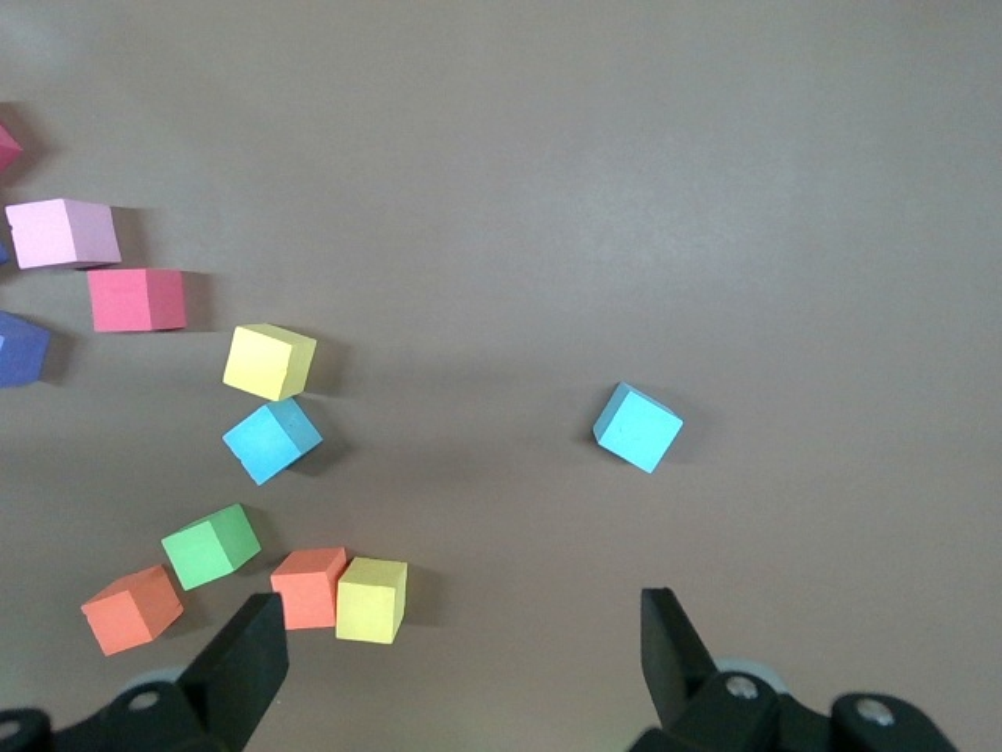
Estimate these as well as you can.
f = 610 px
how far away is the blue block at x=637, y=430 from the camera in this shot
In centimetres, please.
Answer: approximately 56.5 centimetres
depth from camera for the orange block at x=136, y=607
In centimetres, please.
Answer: approximately 63.1 centimetres
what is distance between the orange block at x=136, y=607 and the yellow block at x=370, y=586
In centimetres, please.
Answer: approximately 25.3 centimetres
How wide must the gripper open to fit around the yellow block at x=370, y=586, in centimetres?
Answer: approximately 7.1 centimetres
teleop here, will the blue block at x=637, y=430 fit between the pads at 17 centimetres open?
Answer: yes
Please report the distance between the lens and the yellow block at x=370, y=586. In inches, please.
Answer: approximately 24.1 inches
